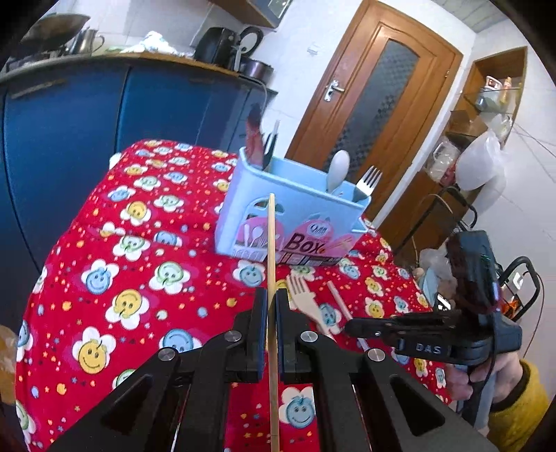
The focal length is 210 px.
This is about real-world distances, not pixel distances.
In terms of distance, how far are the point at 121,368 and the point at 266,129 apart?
5.588 ft

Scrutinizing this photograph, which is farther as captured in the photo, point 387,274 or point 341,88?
point 341,88

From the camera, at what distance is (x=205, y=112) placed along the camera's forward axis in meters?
0.833

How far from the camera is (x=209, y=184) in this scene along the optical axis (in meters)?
0.343

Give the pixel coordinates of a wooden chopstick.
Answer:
[271,243]

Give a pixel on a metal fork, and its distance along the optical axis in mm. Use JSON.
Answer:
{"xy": [367, 181], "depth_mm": 285}

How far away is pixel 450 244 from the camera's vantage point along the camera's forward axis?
6.83 inches

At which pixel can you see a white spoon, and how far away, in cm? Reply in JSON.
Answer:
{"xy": [339, 167], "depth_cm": 25.6}

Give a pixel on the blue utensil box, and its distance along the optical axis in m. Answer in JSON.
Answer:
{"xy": [295, 216], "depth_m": 0.222}

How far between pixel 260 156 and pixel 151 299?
0.157m

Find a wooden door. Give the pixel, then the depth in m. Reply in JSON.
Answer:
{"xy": [375, 104], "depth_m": 1.177}

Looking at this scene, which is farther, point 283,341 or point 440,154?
point 440,154

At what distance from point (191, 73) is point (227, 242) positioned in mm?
753

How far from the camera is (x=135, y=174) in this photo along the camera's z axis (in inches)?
10.86

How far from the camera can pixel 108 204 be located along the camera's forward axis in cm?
21.5

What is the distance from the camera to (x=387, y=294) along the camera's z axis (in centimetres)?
29.9

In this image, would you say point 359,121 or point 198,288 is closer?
point 198,288

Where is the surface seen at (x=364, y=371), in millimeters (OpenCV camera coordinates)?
(32, 47, 60)

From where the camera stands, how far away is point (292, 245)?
250mm

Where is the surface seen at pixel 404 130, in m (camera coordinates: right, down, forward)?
(0.947, -0.780, 1.198)

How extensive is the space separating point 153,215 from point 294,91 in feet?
5.012

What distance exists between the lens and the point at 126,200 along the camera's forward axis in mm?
232
